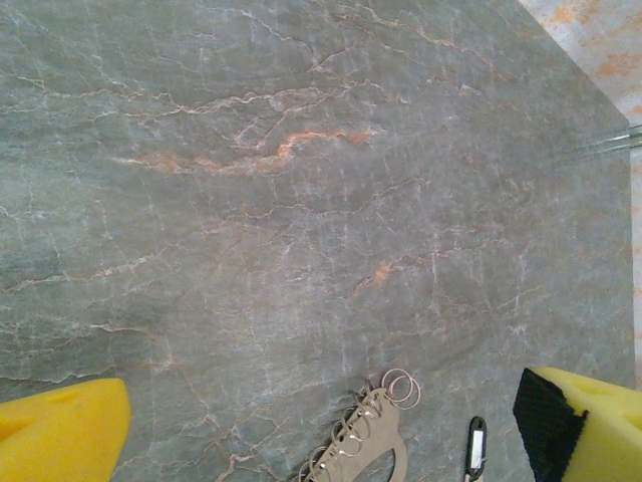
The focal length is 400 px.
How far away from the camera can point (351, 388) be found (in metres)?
0.264

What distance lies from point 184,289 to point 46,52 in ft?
0.407

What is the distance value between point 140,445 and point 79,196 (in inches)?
4.72

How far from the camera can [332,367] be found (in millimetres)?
255

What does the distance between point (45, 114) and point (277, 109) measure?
122mm

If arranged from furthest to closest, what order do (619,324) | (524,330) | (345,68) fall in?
1. (619,324)
2. (524,330)
3. (345,68)

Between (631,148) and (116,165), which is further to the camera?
(631,148)

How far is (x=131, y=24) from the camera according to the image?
19.7cm

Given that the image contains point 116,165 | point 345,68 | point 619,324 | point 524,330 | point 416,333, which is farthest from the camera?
point 619,324

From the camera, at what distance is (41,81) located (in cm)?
17.2

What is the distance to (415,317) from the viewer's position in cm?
30.6

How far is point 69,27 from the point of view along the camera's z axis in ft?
0.592

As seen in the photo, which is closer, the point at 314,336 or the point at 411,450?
the point at 314,336

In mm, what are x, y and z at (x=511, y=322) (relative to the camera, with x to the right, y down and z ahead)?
(194, 80, 391)

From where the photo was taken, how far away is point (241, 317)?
8.69 inches

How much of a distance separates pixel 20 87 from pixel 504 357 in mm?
414

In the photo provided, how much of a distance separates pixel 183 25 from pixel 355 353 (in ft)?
0.736

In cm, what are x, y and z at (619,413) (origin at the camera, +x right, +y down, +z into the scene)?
(5.1, 2.9, 6.6)

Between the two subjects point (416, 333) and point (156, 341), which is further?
point (416, 333)

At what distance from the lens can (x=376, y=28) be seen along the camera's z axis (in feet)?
0.997

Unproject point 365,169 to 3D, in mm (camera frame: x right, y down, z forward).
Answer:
(36, -53, 286)

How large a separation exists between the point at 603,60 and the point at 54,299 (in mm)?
679

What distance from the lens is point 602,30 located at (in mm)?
484
